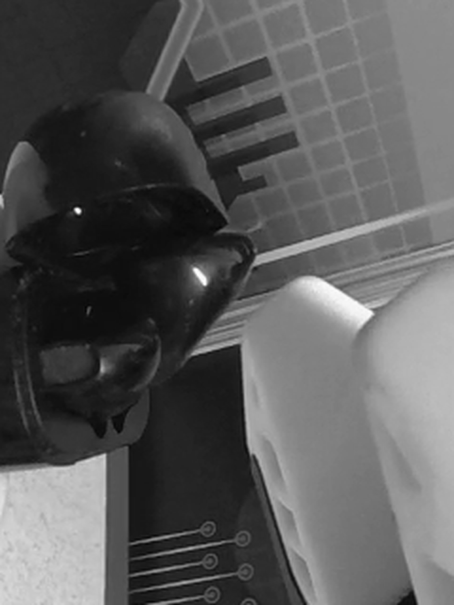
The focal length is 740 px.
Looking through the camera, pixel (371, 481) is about 0.12 m away.
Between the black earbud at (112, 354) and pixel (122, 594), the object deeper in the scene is pixel (122, 594).
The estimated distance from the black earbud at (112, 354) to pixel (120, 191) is 0.02 m.
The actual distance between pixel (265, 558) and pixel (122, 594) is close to 0.16 m.
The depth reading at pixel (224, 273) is 0.09 m.
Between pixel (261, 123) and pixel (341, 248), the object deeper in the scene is pixel (341, 248).
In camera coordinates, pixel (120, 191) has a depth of 0.08 m.
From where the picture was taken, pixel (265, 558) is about 0.75 m away.
